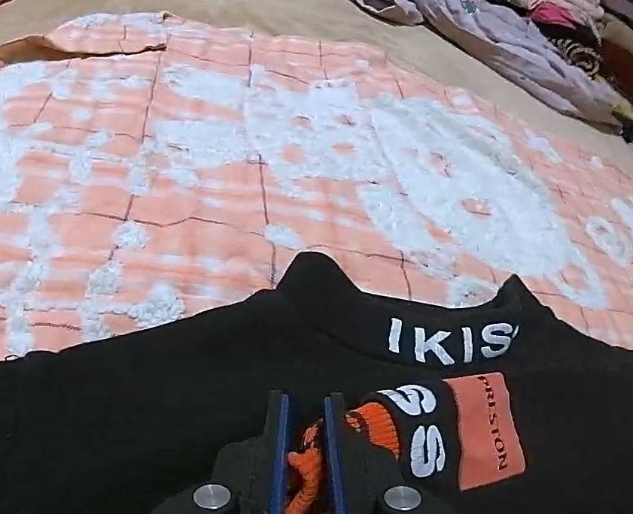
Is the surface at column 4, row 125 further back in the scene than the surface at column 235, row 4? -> No.
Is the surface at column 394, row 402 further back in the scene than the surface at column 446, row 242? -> No.
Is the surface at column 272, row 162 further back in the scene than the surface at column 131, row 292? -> Yes.
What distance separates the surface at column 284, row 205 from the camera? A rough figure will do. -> From the viewpoint of this photo, the surface at column 284, row 205 is 27 cm away.
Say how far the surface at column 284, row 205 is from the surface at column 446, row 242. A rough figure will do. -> Measured in 3D, the distance from the surface at column 284, row 205 to the surface at column 446, row 242 is 11 cm.
